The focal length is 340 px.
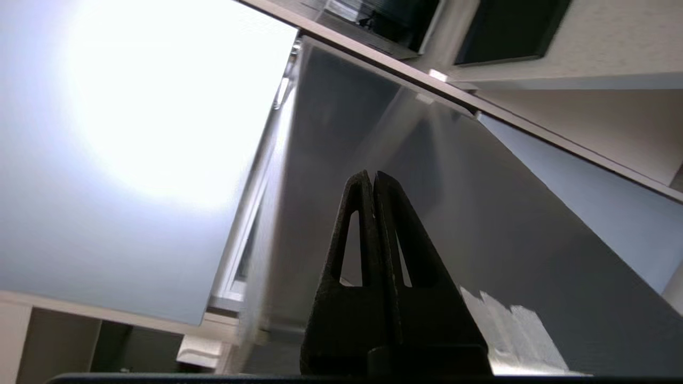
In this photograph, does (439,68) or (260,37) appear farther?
(439,68)

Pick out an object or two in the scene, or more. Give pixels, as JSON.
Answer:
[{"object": "white tape scrap", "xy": [507, 330]}, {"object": "smooth grey fridge panel", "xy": [480, 214]}]

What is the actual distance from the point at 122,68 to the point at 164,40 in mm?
85

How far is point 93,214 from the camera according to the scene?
0.640 m

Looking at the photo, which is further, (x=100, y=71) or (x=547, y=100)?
(x=547, y=100)

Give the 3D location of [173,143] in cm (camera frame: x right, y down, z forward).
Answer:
(-31.3, -9.1, 63.2)

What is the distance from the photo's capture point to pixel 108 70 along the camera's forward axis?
1.911 feet

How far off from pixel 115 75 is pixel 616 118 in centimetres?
110.0

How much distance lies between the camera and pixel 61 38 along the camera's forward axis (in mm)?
559

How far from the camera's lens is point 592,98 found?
0.821 meters

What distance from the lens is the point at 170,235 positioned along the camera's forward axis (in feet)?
2.213

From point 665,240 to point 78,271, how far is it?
1366 millimetres

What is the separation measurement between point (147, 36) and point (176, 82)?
0.275 feet

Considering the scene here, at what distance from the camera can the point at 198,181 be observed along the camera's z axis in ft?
2.159

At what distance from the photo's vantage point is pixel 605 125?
849mm

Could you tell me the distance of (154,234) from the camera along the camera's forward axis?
0.670 metres

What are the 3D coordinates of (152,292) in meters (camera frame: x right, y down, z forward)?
(-0.391, 0.203, 0.703)
